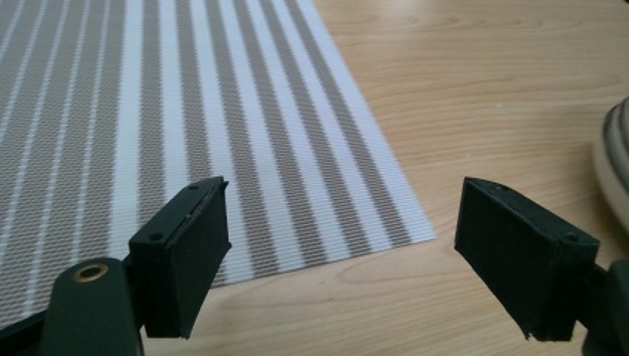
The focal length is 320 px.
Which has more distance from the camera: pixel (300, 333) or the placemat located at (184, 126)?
The placemat located at (184, 126)

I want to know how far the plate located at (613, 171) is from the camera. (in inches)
7.0 inches

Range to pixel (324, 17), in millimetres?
279 millimetres

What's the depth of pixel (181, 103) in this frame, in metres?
0.188 metres

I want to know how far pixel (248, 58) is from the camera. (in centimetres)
22.4 centimetres

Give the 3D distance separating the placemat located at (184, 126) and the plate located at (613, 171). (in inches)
9.4 inches

